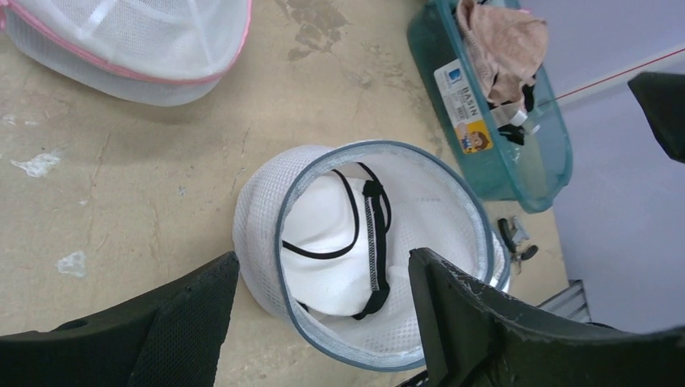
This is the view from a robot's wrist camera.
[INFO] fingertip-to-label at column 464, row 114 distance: 0.38 metres.
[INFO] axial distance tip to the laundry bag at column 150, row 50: 0.11 metres.
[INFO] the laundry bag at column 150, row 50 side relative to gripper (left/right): Left.
